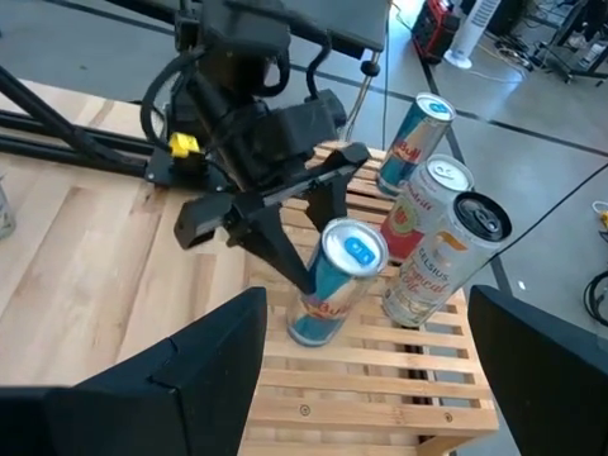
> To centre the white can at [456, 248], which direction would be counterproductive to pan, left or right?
left
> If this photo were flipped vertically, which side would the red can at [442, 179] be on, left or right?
right
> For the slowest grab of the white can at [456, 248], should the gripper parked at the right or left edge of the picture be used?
left
